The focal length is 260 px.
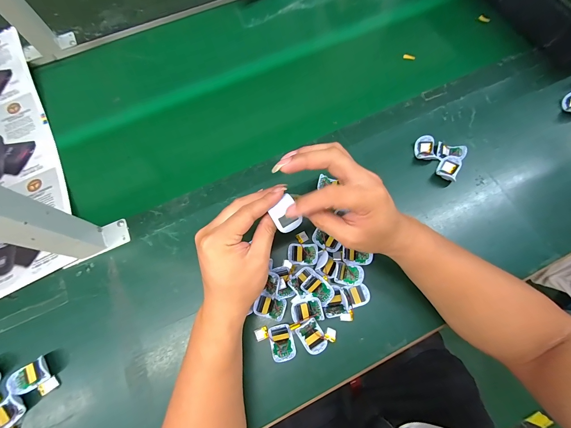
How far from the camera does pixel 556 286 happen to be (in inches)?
25.22

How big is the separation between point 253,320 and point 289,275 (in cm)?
7.6

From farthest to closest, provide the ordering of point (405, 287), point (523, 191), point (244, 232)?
point (523, 191)
point (405, 287)
point (244, 232)

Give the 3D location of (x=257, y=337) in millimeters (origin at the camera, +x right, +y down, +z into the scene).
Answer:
(-37, 164, 340)

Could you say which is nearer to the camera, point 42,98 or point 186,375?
point 186,375

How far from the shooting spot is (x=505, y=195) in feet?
1.330

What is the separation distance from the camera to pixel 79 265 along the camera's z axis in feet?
1.218

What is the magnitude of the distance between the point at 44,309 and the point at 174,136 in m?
0.429

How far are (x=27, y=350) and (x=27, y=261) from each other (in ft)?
0.400

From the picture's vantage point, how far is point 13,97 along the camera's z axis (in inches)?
18.80

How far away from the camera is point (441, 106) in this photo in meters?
0.459

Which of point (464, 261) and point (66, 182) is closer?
point (464, 261)

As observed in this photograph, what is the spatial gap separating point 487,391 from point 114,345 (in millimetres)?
627

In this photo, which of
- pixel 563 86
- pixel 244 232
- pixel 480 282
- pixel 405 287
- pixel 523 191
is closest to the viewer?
pixel 244 232

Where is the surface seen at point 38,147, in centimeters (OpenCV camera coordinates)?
(-43.4, -11.8, 45.4)

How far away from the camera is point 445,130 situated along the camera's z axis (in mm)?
444

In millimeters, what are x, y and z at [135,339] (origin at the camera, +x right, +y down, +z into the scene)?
(-202, 168, 345)

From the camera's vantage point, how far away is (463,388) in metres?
0.452

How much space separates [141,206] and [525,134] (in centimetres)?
75.3

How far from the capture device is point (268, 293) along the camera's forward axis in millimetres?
353

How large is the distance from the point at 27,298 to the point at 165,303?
0.192 metres

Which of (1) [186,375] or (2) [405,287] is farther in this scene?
(2) [405,287]

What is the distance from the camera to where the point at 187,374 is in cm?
25.9
